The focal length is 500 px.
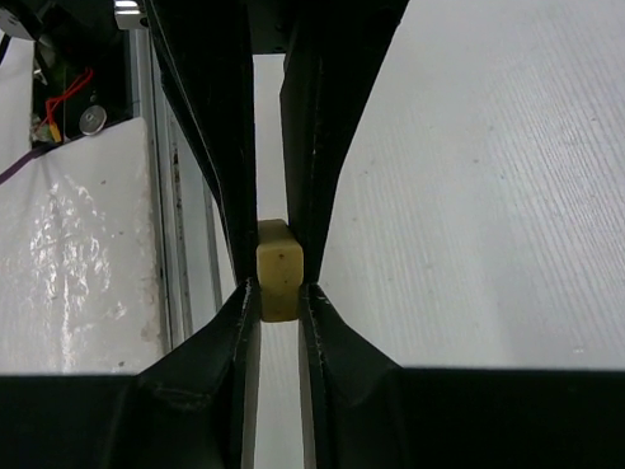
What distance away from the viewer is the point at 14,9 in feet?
1.18

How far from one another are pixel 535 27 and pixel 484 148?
0.315 feet

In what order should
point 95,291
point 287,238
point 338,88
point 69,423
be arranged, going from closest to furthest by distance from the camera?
point 69,423 < point 338,88 < point 287,238 < point 95,291

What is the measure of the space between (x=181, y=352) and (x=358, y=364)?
0.105 ft

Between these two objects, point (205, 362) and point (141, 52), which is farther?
point (141, 52)

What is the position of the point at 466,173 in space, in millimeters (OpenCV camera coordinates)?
(101, -40, 335)

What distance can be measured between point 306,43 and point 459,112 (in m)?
0.25

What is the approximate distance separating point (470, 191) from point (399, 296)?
83 millimetres

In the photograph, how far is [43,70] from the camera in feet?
1.55

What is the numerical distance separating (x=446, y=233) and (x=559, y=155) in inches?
3.32

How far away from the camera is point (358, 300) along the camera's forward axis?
13.04 inches

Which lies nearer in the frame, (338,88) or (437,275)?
(338,88)

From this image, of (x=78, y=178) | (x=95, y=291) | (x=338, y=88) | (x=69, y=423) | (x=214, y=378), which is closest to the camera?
(x=69, y=423)

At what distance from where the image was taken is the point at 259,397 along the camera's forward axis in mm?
330

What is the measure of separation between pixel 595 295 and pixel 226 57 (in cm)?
26.8

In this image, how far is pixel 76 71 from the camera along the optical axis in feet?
1.49

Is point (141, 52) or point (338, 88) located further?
point (141, 52)

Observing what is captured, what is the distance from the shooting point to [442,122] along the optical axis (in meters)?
0.35

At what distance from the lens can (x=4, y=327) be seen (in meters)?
0.41

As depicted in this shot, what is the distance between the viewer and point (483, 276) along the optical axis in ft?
1.03

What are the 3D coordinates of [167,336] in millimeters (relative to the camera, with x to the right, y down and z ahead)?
(-108, 75, 366)

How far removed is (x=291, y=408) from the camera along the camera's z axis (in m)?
0.32

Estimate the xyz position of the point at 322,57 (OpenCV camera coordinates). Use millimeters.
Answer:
(2, -40, 113)
